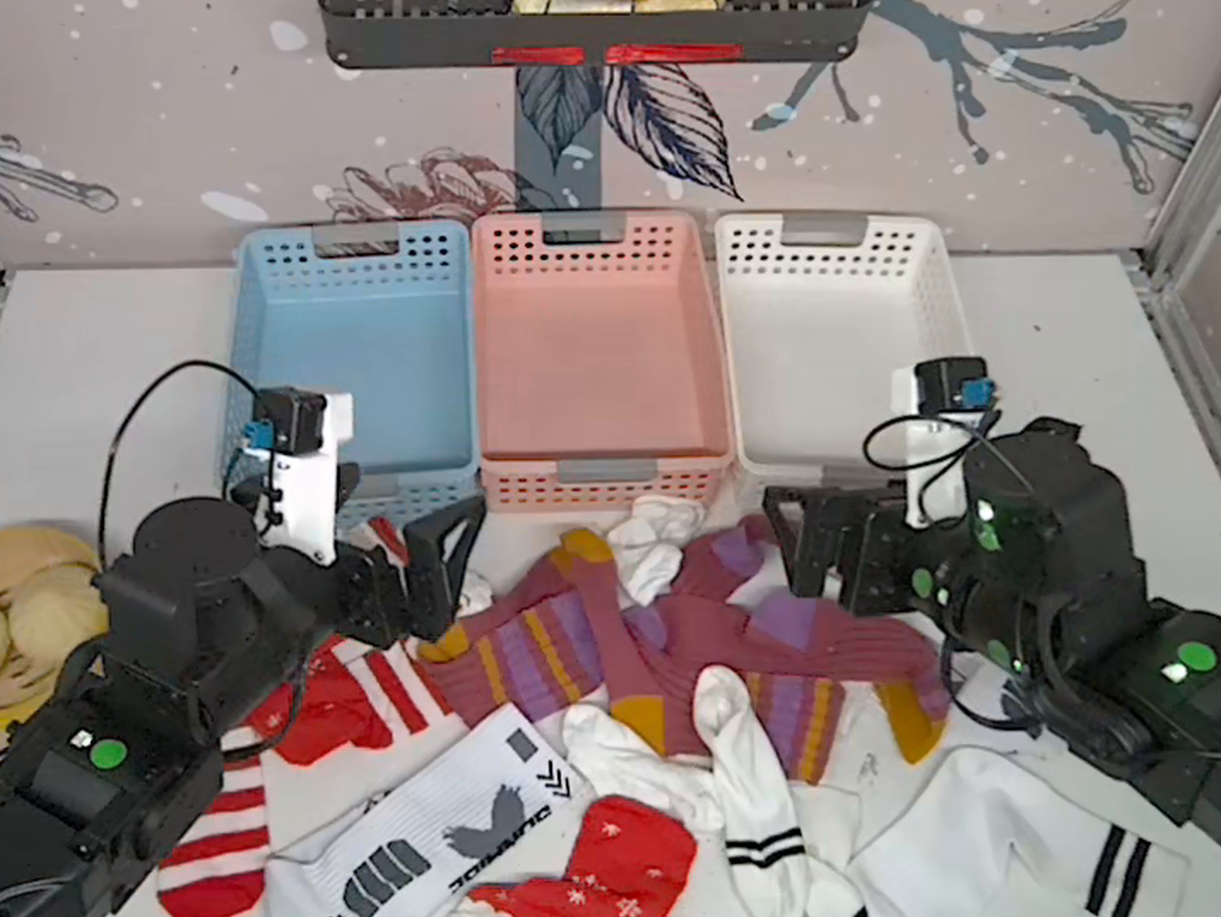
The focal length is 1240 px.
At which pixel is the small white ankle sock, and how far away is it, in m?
(614, 760), 0.885 m
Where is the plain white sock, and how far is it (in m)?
(926, 883), 0.846 m
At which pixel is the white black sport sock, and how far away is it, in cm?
(346, 911), 81.2 cm
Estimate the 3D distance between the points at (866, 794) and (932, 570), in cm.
30.4
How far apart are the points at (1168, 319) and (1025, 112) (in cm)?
26.1
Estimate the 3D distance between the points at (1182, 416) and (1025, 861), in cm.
47.5
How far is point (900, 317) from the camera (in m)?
1.185
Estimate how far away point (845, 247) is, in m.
1.187
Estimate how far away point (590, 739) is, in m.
0.894
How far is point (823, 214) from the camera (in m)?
1.182
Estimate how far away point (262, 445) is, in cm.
63.0
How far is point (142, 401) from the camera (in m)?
0.537
